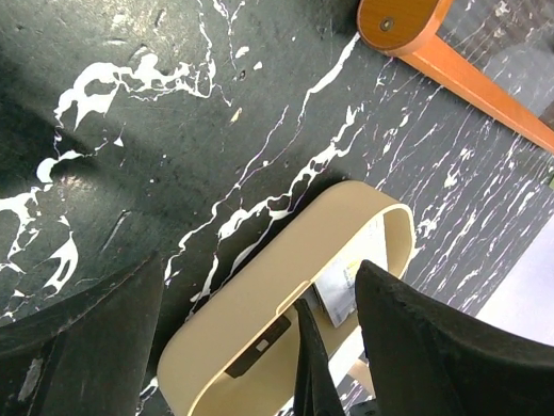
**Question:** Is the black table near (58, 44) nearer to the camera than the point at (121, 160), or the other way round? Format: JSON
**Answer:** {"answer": "black table near (58, 44)"}

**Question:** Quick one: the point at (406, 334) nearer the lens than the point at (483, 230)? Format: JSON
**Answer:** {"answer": true}

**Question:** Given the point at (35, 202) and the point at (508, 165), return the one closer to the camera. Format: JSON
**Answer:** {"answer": "point at (35, 202)"}

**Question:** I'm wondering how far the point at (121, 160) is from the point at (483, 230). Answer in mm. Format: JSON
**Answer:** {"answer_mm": 515}

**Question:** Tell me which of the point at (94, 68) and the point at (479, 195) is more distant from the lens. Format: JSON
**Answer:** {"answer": "point at (479, 195)"}

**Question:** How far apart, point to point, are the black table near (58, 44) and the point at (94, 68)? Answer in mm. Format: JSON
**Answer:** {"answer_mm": 14}

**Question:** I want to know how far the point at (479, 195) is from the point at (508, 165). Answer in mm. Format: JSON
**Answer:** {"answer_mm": 54}

